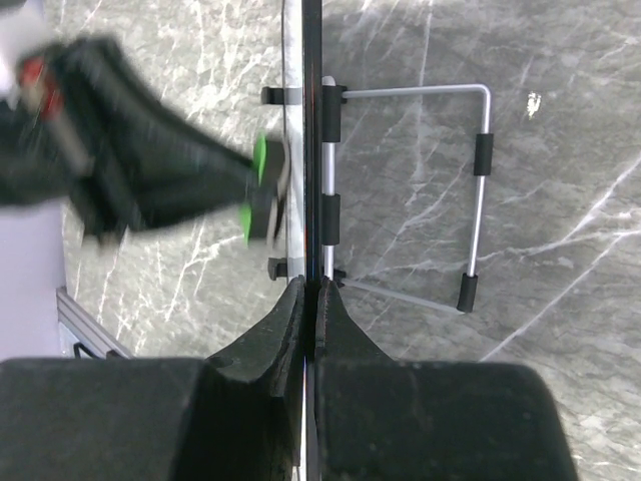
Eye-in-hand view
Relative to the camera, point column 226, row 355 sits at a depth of 7.8 cm.
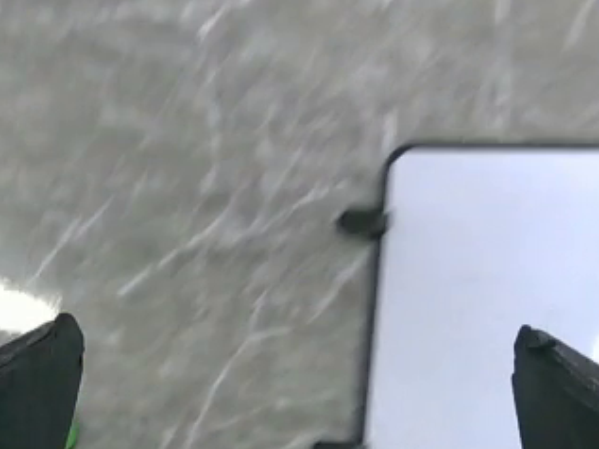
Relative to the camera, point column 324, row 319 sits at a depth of 48.1 cm.
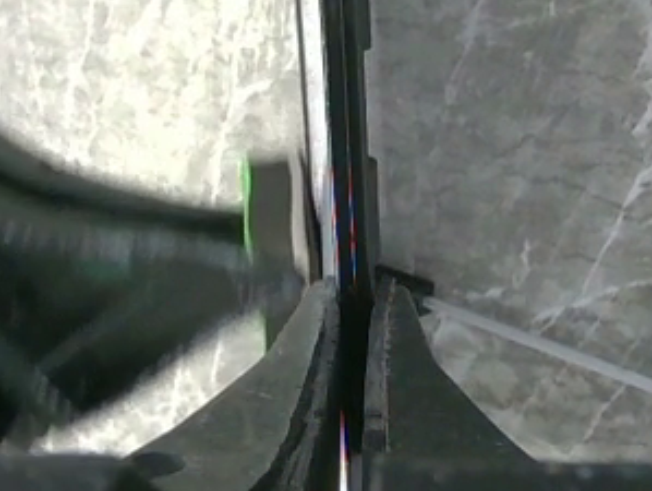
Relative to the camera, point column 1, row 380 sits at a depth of 24.9 cm.
